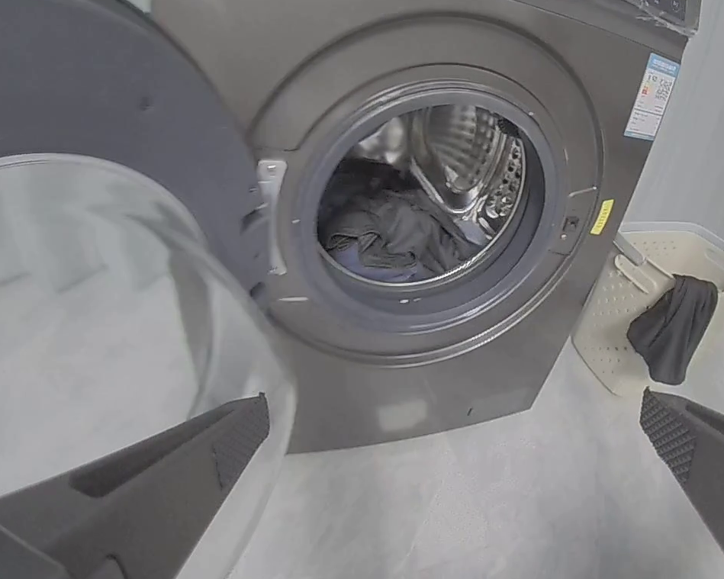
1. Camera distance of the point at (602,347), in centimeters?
The depth is 82.9 cm.
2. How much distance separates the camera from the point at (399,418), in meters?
Around 0.672 m.
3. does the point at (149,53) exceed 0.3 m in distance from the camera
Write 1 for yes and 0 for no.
0
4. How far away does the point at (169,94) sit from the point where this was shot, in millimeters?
205 mm from the camera.
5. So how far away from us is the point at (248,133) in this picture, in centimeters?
It's 34.1 cm away.
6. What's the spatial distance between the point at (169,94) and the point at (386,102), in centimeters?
That's roughly 20.2 cm.
